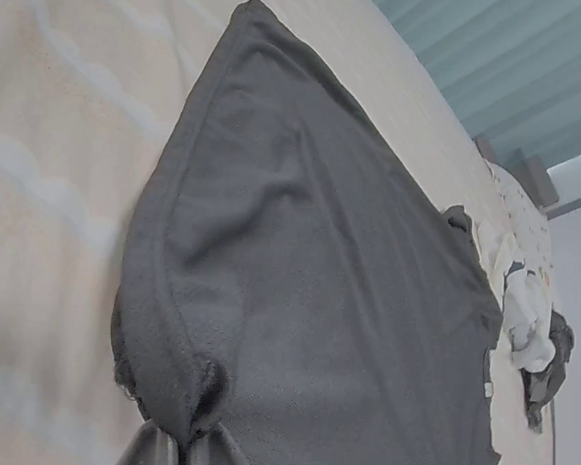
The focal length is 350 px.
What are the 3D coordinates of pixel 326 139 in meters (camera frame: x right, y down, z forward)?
(0.034, -0.084, 0.326)

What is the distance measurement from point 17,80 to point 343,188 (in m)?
0.258

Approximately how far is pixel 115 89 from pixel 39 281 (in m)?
0.120

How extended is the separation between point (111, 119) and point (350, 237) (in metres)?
0.204

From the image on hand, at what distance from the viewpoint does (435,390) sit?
355 millimetres

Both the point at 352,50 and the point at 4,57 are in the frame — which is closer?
the point at 4,57

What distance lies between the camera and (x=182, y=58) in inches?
8.82

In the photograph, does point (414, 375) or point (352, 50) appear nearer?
point (414, 375)

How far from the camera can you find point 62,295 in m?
0.115

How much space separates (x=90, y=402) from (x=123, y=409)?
14 mm

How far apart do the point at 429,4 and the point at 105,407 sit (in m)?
1.787

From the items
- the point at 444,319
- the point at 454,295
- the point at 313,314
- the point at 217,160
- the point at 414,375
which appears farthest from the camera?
the point at 454,295

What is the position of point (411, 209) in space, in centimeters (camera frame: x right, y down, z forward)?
(14.9, -2.8, 44.2)

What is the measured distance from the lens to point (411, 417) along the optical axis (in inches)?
11.89

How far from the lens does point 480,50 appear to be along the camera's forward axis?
1.492m

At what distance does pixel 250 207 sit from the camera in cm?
21.0

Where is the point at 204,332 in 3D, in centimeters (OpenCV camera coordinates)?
(-3.9, 4.7, 15.8)

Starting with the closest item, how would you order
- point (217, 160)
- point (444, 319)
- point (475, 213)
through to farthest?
point (217, 160) → point (444, 319) → point (475, 213)

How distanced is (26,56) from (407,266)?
367 mm

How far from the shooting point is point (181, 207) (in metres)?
0.170

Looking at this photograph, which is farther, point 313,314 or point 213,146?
point 313,314

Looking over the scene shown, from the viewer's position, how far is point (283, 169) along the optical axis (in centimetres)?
25.2

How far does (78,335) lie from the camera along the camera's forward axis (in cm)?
11.4
